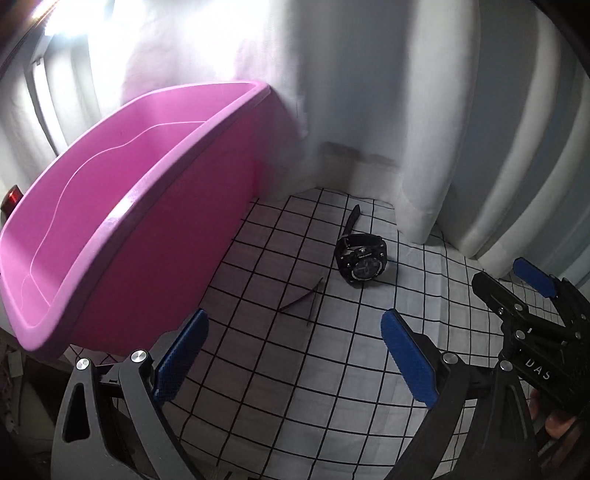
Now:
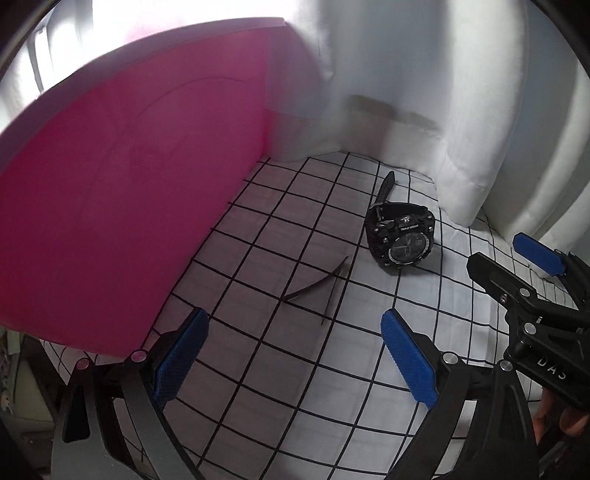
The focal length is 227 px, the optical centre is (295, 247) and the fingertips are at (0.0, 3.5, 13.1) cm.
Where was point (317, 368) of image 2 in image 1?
[306, 356]
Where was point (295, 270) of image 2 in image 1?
[286, 289]
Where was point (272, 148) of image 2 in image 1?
[261, 190]
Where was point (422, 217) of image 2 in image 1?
[376, 246]
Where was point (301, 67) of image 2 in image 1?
[283, 126]
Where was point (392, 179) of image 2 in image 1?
[358, 211]
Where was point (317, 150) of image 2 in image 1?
[297, 189]
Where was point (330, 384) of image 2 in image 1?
[316, 367]
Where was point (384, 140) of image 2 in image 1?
[351, 177]
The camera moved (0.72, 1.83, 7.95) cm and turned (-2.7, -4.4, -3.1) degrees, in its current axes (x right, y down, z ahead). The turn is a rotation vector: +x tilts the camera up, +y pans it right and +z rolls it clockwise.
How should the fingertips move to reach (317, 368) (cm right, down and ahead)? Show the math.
Same point in image 1: (306, 356)
Lens distortion: significant, but it mostly cancels in the depth
Corrected for the turn = (306, 356) rotated by (2.7, 4.4, 3.1) degrees = (318, 345)
Shift in y = 345 - 368 = -23 px
Pixels from centre = 345 - 247 = 98 px
Depth = (focal length · move down - pixels from centre · move ahead) / shift = (227 · 1.83 - 98 · 7.95) / (-23) = (415.41 - 779.1) / (-23) = -363.69 / (-23) = 15.8 cm
Right of the camera ≈ 1.7 cm
Down from the camera ≈ 9.4 cm
Offset = (right, down, depth) - fingertips = (1.7, 9.4, 15.8) - (0.0, 3.5, 13.1) = (1.7, 5.9, 2.7) cm
Between the fingers? no
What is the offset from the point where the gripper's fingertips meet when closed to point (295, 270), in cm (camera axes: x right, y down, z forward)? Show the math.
Same point in image 1: (286, 289)
Lens distortion: small
Corrected for the turn = (286, 289) rotated by (2.7, 4.4, 3.1) degrees = (301, 278)
Shift in y = 278 - 270 = 8 px, too small to triangulate
Estimated depth ≈ 20.2 cm
Right of the camera = (x - centre x) · depth / focal length = (295 - 295) · 20.2 / 227 = 0.0 cm
Down from the camera = (y - centre y) · depth / focal length = (270 - 247) · 20.2 / 227 = 2.0 cm
Offset = (right, down, depth) - fingertips = (0.0, 2.0, 20.2) - (0.0, 3.5, 13.1) = (0.0, -1.5, 7.1) cm
Between the fingers? no
